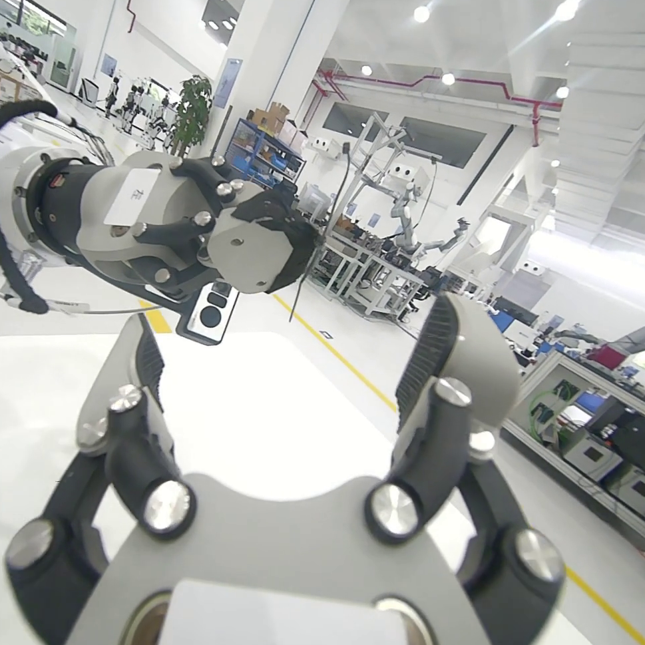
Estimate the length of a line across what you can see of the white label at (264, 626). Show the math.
Physical size ≈ 3.5 cm
Edge pixels: (164, 626), (403, 626)
Apparent size = 403 − 164 = 239 px
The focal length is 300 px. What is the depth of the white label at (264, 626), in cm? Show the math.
Distance from the camera = focal length × physical size / apparent size = 300 × 3.5 / 239 = 4.4 cm
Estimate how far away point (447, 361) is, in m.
0.08
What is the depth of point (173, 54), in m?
6.06
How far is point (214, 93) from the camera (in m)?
5.11
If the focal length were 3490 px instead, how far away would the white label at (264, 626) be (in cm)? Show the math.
Distance from the camera = focal length × physical size / apparent size = 3490 × 3.5 / 239 = 51.1 cm
